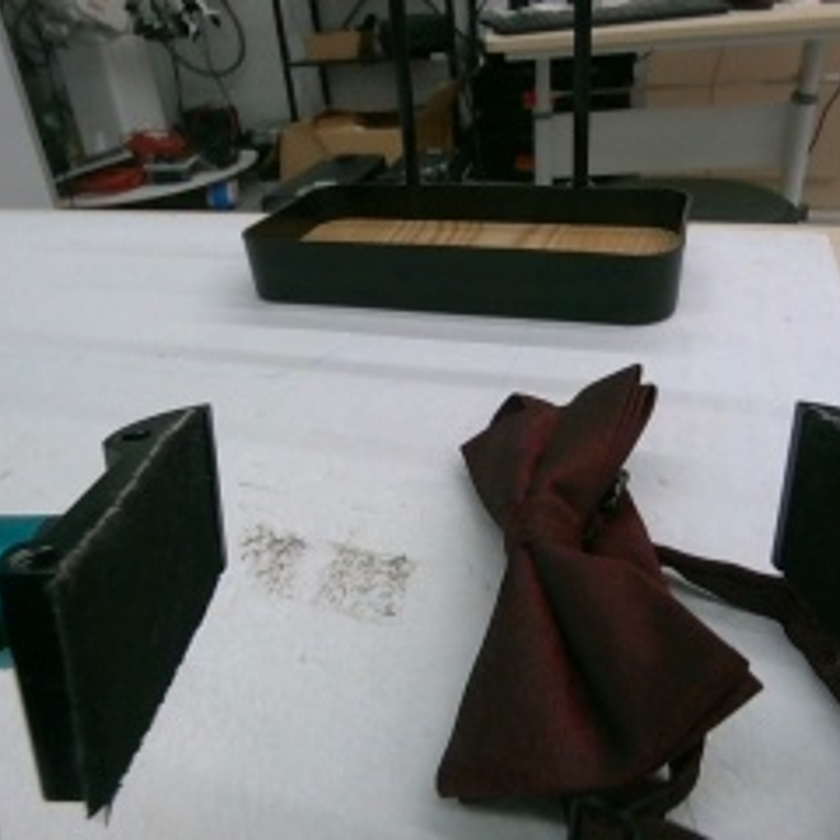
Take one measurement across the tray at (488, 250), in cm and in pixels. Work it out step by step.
True size ≈ 18.9 cm
Opposite edges: (246, 244), (680, 258)
Size in pixels = √((680 − 246)² + (258 − 244)²) = 434 px
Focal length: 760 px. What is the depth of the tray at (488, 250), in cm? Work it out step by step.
Distance from the camera = focal length × true size / size in pixels = 760 × 18.9 / 434 = 33.1 cm
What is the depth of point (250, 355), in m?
0.315
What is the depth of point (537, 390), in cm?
27.3
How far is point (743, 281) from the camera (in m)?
0.347
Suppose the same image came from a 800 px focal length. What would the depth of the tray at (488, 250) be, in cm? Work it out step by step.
Distance from the camera = focal length × true size / size in pixels = 800 × 18.9 / 434 = 34.8 cm
